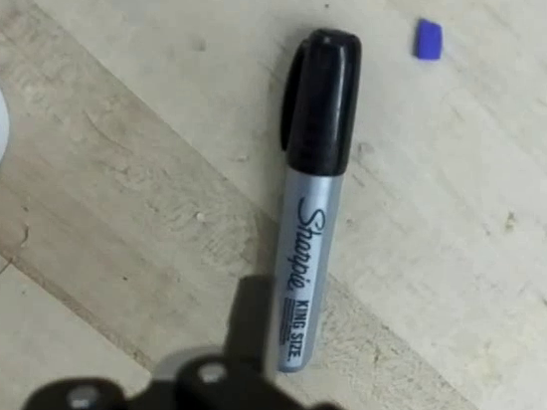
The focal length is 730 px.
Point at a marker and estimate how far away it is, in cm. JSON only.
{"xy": [319, 100], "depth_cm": 25.6}
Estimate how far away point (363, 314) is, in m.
0.31
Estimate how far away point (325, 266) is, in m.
0.29
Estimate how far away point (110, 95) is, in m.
0.28
